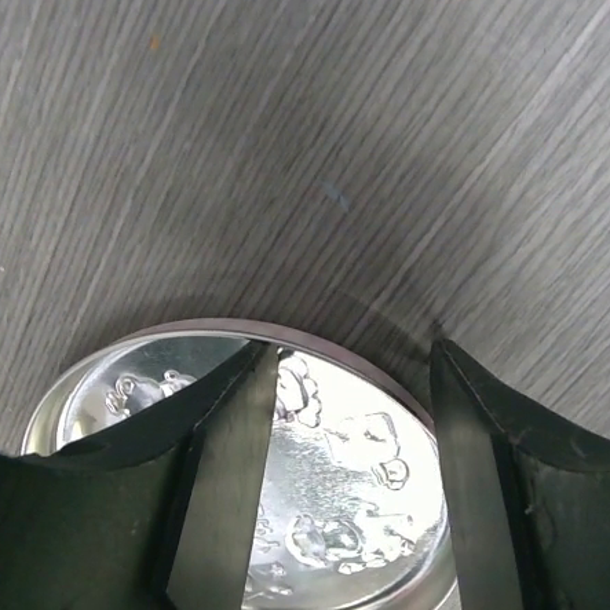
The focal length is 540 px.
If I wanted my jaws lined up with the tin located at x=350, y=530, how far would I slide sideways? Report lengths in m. left by 0.001 metres
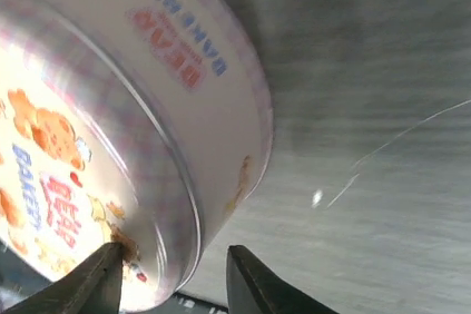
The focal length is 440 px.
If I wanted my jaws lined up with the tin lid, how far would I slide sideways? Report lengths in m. left by 0.037 metres
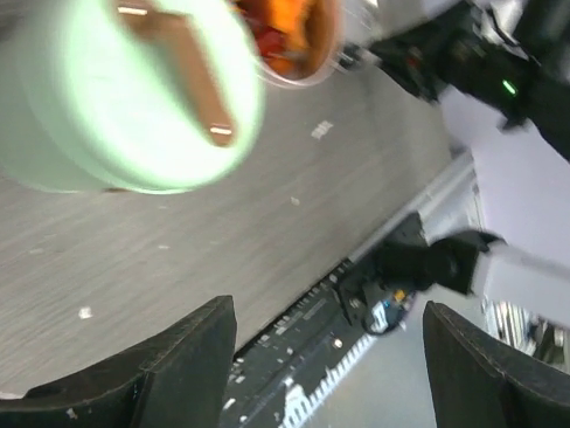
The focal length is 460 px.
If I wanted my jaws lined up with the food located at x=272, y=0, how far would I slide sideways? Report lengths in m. left by 0.054 metres
